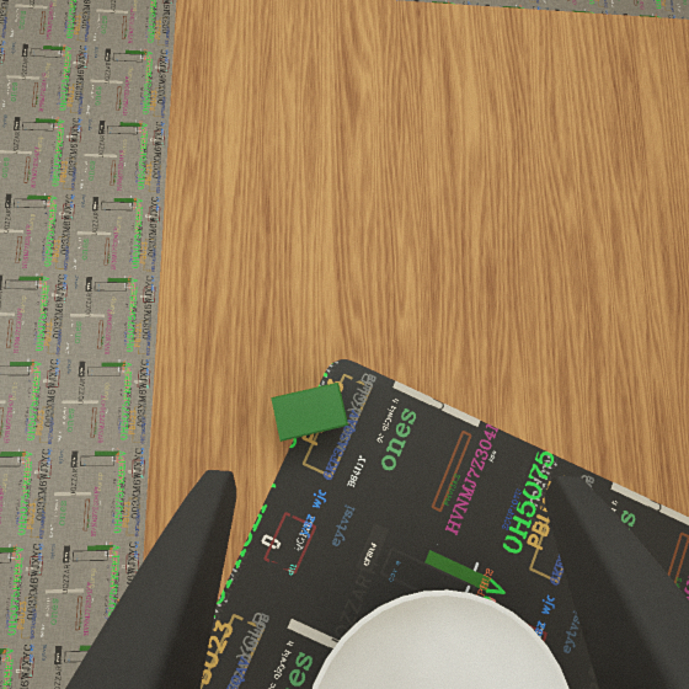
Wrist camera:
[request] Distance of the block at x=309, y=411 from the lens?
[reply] 27.8 centimeters
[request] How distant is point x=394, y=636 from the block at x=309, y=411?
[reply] 15.3 centimeters
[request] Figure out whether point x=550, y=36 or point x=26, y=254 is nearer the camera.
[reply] point x=550, y=36
